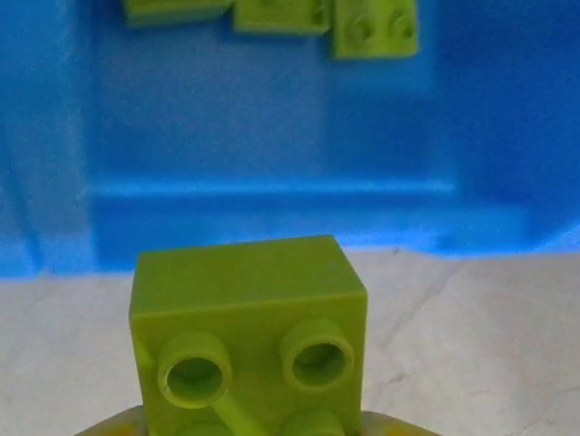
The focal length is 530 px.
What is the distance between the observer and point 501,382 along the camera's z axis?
24.2cm

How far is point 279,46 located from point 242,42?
1.4 centimetres

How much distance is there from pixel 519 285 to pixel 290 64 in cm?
14.1

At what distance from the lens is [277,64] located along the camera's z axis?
7.35 inches

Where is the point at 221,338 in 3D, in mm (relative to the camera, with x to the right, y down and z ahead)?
(-10, 17, 74)

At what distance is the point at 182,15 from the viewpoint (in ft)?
0.532

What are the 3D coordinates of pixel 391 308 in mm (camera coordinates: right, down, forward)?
(41, 37, 218)

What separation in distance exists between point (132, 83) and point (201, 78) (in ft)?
0.075

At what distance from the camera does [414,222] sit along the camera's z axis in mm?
151

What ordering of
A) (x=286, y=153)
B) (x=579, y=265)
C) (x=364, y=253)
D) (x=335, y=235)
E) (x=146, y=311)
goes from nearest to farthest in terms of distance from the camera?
(x=146, y=311)
(x=335, y=235)
(x=286, y=153)
(x=364, y=253)
(x=579, y=265)

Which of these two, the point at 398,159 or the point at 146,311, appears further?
the point at 398,159

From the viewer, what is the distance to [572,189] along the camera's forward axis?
0.479 ft

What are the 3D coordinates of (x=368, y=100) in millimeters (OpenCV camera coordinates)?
(29, -43, 200)

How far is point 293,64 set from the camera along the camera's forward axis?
7.43 inches

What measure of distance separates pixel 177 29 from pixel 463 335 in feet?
0.555

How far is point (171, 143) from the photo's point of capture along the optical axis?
6.95 inches

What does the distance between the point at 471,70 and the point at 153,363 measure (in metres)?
0.156

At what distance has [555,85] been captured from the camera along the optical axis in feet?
0.502

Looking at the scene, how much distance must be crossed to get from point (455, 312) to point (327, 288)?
0.554ft

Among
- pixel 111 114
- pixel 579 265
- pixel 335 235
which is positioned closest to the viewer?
pixel 335 235

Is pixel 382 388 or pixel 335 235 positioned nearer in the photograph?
pixel 335 235

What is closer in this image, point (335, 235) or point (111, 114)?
point (335, 235)

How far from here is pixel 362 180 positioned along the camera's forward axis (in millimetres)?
202
